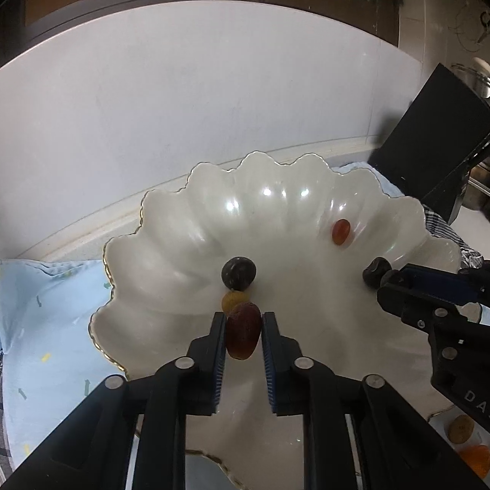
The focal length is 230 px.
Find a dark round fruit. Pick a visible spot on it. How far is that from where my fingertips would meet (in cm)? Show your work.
Where the fingertips would meet: pixel (243, 320), depth ≈ 13.1 cm
Dark round fruit: pixel (239, 270), depth ≈ 18.3 cm
Ahead = object depth − fingertip depth = 18.3 − 13.1 = 5.2 cm
Right of the fingertips ≈ -0.3 cm
Down from the fingertips ≈ -2.6 cm
Total distance = √(ahead² + right² + down²) = √(5.2² + (-0.3)² + (-2.6)²) = 5.8 cm
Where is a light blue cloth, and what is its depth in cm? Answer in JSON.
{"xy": [46, 303], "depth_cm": 18.2}
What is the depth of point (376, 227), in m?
0.210
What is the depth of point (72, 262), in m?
0.200
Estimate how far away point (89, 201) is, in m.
0.190
